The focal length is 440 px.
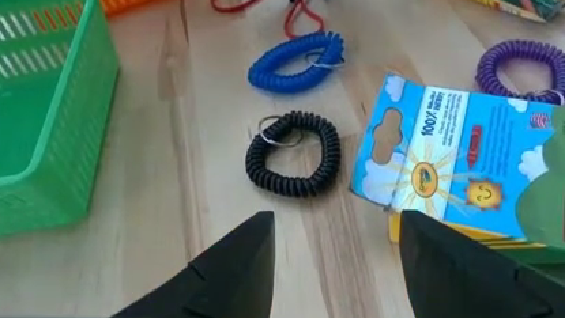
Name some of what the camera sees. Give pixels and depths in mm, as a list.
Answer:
- black coil (294,152): 231 mm

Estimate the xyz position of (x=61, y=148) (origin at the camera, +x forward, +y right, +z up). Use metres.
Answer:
(0.205, -0.101, 0.005)

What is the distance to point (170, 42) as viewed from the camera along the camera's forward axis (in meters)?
0.310

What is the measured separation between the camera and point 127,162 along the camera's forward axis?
0.817 feet

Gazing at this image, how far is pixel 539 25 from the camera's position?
0.845 feet

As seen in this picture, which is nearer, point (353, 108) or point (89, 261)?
point (89, 261)

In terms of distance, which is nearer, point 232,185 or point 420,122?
point 420,122

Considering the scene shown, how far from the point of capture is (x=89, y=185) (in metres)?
0.235

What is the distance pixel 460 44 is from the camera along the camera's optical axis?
0.259 m

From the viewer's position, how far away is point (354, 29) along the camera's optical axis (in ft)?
0.936

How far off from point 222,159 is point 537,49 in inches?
7.21

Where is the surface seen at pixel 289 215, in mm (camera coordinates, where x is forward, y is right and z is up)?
(211, 4, -27)

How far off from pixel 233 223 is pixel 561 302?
16.5 cm

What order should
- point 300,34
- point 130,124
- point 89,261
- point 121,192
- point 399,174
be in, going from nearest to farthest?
point 399,174 < point 89,261 < point 121,192 < point 130,124 < point 300,34

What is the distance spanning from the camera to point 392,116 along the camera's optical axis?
200 millimetres

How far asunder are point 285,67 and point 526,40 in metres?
0.144

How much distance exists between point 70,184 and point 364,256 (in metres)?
0.141

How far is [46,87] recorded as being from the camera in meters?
0.299
